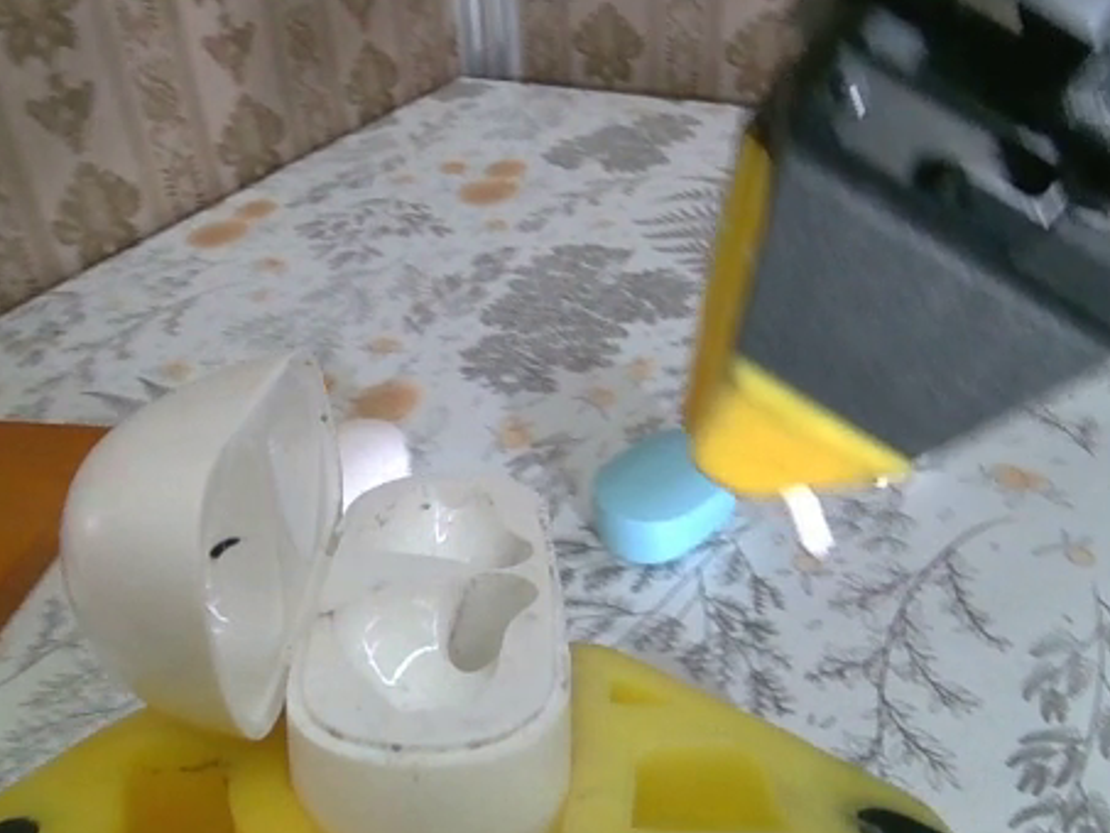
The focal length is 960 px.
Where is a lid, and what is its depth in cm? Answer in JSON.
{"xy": [202, 515], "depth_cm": 6.2}
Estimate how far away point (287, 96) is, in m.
0.731
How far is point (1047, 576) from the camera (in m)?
0.315
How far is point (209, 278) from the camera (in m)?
0.578
